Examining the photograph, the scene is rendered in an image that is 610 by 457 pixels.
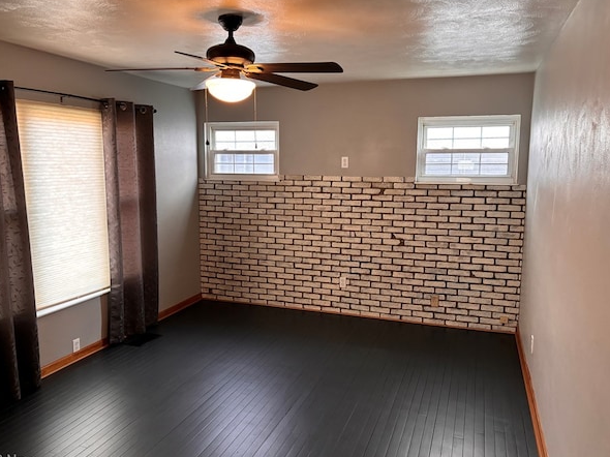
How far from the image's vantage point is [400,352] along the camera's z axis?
4.14 meters

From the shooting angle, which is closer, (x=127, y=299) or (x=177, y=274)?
(x=127, y=299)

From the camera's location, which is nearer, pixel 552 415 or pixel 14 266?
pixel 552 415

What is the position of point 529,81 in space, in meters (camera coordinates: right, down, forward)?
(2.05, -1.34, 4.30)

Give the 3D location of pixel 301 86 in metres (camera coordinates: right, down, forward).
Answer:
(-0.02, -0.86, 2.84)

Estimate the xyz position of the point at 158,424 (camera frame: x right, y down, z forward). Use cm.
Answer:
(-92, 122, 294)

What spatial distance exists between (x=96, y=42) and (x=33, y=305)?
187 cm

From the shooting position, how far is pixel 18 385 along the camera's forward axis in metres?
3.18

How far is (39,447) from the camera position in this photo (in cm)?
269

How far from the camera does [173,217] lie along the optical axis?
5.06m

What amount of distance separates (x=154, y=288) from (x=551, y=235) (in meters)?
3.51

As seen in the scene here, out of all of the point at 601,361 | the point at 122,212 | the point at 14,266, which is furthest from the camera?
the point at 122,212

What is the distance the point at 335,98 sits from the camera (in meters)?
4.89

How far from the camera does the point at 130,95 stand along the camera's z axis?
170 inches

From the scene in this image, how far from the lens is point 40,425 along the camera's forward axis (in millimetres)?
2909

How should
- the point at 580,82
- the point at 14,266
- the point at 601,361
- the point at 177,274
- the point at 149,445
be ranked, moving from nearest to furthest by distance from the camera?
the point at 601,361 < the point at 580,82 < the point at 149,445 < the point at 14,266 < the point at 177,274

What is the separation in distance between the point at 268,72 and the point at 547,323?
2.14 metres

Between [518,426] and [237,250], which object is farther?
[237,250]

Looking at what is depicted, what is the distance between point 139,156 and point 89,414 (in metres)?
2.26

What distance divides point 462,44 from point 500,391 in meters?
2.45

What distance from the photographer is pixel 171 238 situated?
505cm

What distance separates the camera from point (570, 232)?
2218 mm

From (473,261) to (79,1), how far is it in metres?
3.90
